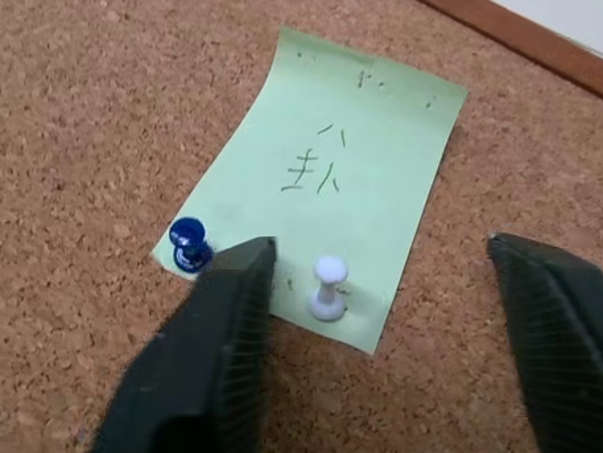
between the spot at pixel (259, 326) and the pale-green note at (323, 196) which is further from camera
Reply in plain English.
Ranking the spot at pixel (259, 326) and the pale-green note at (323, 196) by depth, the farther comes out as the pale-green note at (323, 196).
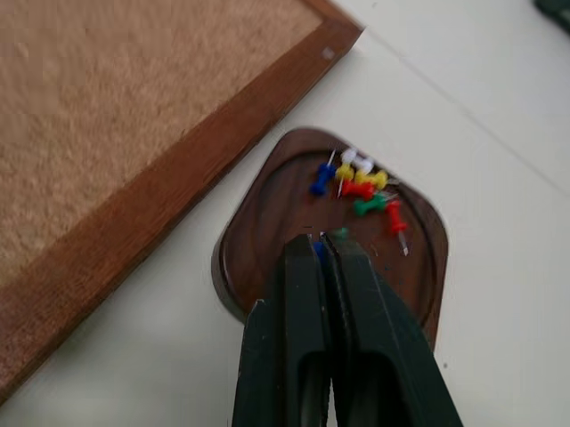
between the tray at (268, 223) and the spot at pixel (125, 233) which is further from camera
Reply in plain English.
Ranking the tray at (268, 223) and the spot at pixel (125, 233) by depth, the farther comes out as the tray at (268, 223).
